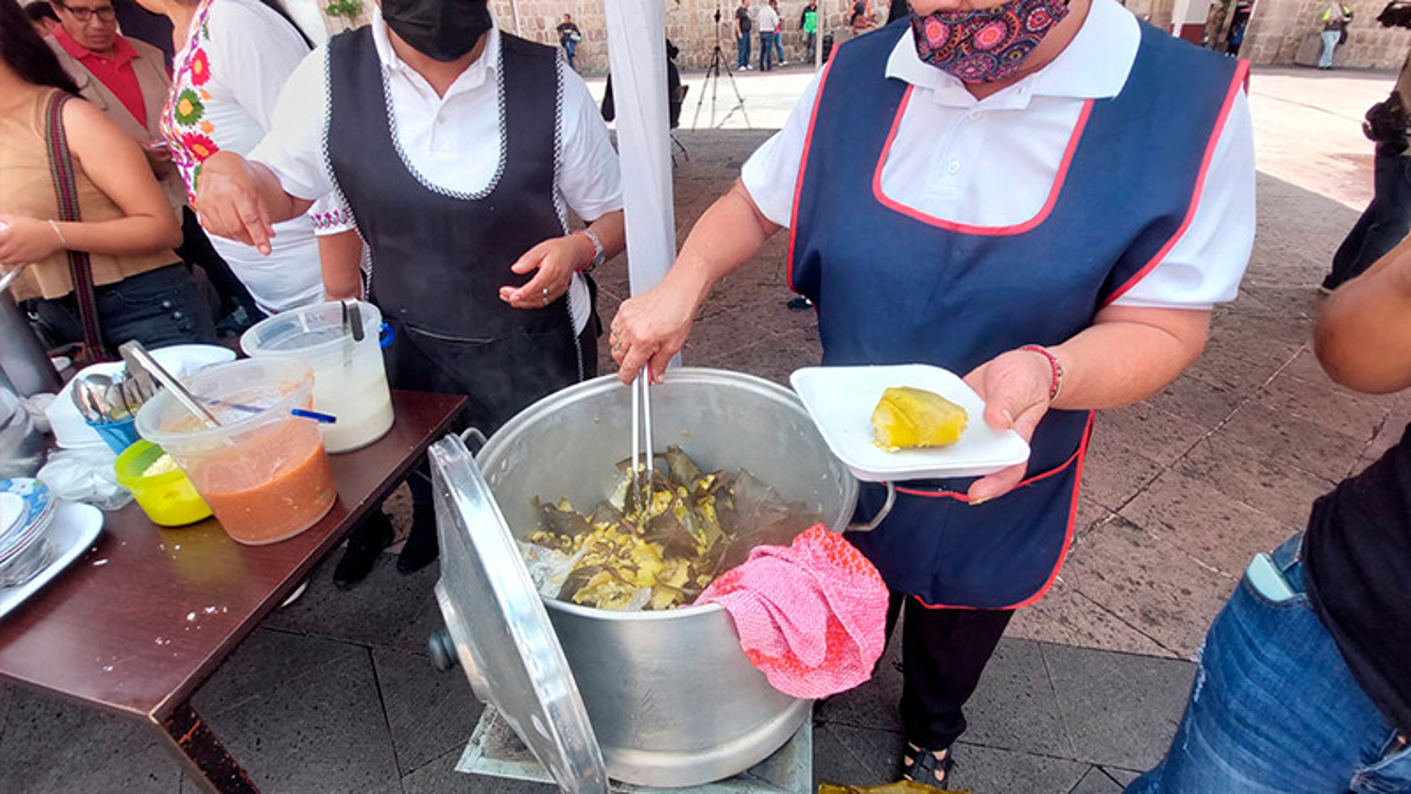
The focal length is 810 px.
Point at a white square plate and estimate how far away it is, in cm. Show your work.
Pixel: (856, 433)
Opposite edges: (794, 390), (1027, 459)
Span in pixels = √((1027 − 794)² + (459 − 390)²) = 243 px
Actual span ≈ 23.8 cm
Distance from the camera = focal length × actual span / span in pixels = 810 × 23.8 / 243 = 79.3 cm
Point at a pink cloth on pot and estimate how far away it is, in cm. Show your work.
Pixel: (806, 613)
Opposite edges: (738, 567), (875, 662)
Span in pixels = √((875 − 738)² + (662 − 567)²) = 167 px
Actual span ≈ 15.7 cm
Distance from the camera = focal length × actual span / span in pixels = 810 × 15.7 / 167 = 76.1 cm
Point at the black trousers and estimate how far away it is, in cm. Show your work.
Pixel: (942, 666)
Opposite edges: (925, 749), (953, 609)
Span in pixels = √((953 − 925)² + (749 − 609)²) = 143 px
Actual span ≈ 21.5 cm
Distance from the camera = focal length × actual span / span in pixels = 810 × 21.5 / 143 = 121.8 cm
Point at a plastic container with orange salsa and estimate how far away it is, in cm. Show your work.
Pixel: (249, 447)
Opposite edges: (193, 376), (309, 526)
Span in pixels = √((309 − 193)² + (526 − 376)²) = 190 px
Actual span ≈ 22.4 cm
Distance from the camera = focal length × actual span / span in pixels = 810 × 22.4 / 190 = 95.5 cm
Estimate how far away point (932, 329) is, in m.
0.910
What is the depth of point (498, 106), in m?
1.254
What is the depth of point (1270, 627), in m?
0.831
